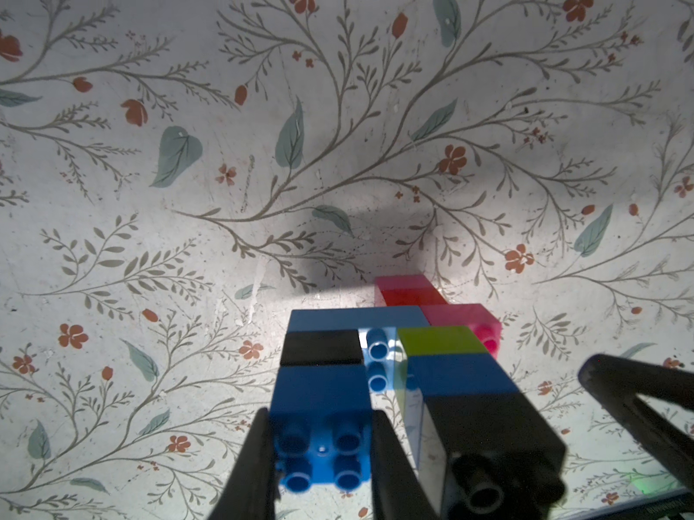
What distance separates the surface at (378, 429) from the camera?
The distance from the camera to the surface at (378, 429) comes out to 3.2 inches.
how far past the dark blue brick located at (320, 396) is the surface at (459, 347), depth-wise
Behind the dark blue brick located at (320, 396), at a greater camera distance, sits the surface at (459, 347), by 0.8 inches.
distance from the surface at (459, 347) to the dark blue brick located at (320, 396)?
The real-world distance between the surface at (459, 347) and the dark blue brick located at (320, 396) is approximately 2.2 inches.
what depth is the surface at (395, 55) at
From the viewpoint of this photo, the surface at (395, 55) is 5.9 inches away.
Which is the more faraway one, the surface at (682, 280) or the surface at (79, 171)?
Checking the surface at (682, 280) against the surface at (79, 171), the farther from the camera turns out to be the surface at (682, 280).
